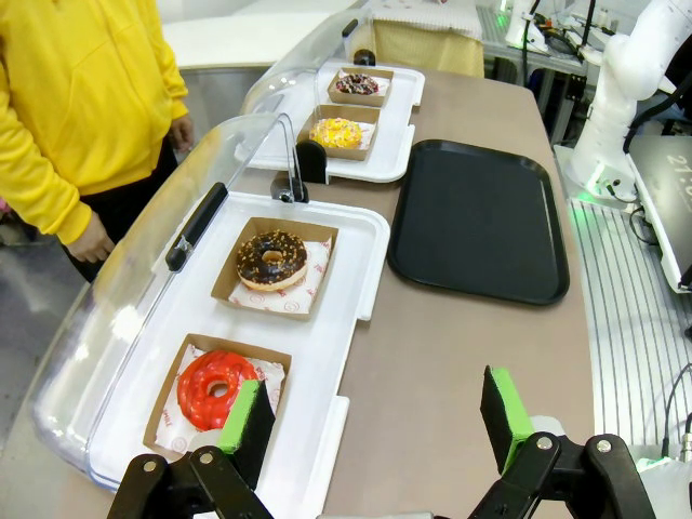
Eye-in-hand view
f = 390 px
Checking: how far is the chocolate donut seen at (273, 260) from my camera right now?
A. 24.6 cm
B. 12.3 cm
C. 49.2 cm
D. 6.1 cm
C. 49.2 cm
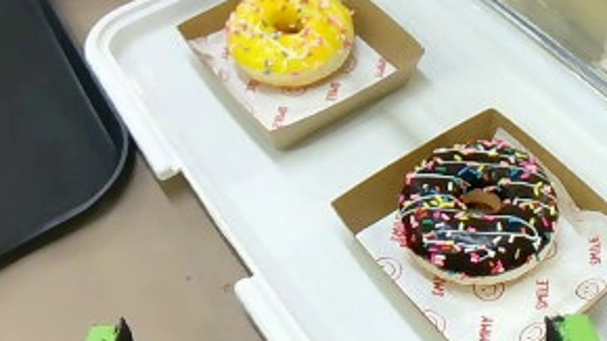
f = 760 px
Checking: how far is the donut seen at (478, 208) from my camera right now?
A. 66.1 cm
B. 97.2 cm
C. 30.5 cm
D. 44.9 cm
D. 44.9 cm
